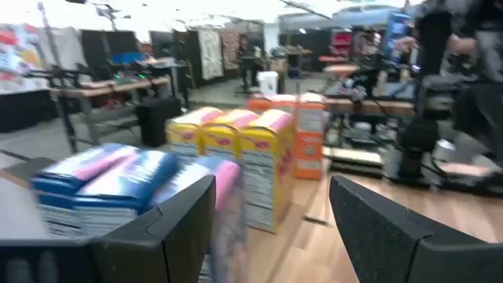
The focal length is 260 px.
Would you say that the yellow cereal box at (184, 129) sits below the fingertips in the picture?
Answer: No.
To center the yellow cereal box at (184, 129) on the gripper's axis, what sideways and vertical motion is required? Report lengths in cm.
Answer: The in-plane displacement from the gripper axis to the yellow cereal box at (184, 129) amounts to 8.9 cm left and 2.9 cm down.
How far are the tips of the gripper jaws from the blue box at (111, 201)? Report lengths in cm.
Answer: Around 10.4 cm to the blue box at (111, 201).
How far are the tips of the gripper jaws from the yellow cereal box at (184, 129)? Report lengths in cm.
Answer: Around 20.5 cm to the yellow cereal box at (184, 129).
